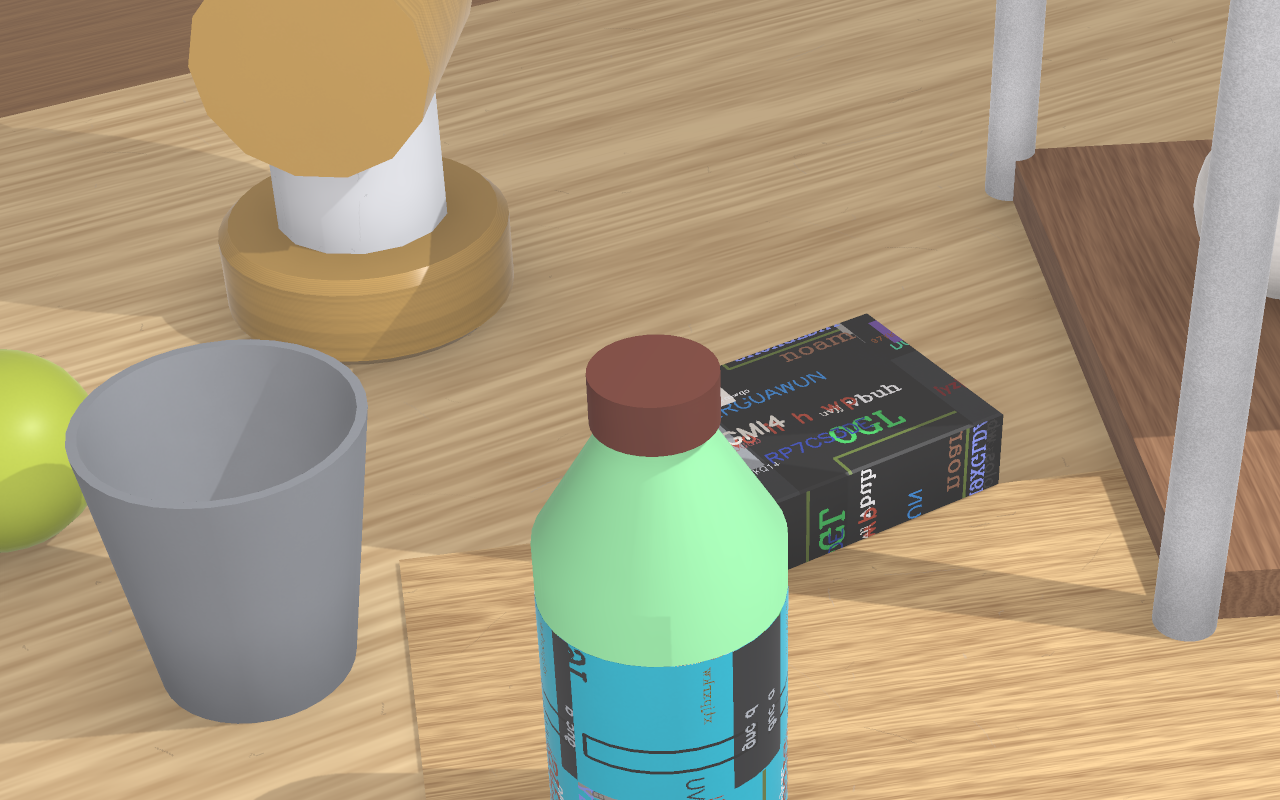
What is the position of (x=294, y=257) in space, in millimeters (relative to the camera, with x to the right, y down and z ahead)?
(-123, -51, 757)

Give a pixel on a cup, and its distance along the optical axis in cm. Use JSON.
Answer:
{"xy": [245, 563], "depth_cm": 56.4}

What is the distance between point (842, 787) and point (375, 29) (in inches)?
11.44

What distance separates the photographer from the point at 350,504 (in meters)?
0.582

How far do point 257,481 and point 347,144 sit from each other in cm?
14.0

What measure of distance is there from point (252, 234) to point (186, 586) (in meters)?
0.232

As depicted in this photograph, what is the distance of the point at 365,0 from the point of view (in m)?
0.687

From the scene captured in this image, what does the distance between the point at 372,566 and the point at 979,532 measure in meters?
0.190

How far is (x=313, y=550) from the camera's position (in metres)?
0.574

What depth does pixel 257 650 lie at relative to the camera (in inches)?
23.09

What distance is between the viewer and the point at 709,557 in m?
0.475

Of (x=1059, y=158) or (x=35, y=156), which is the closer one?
(x=1059, y=158)

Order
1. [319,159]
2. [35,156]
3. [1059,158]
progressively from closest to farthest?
[319,159], [1059,158], [35,156]

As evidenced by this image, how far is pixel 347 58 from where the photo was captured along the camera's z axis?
700 millimetres

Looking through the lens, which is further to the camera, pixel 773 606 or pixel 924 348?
pixel 924 348

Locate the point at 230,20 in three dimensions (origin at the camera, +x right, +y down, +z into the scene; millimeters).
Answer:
(-134, -124, 697)

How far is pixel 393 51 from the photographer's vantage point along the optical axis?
0.696 meters

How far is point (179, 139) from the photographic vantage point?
0.916 meters
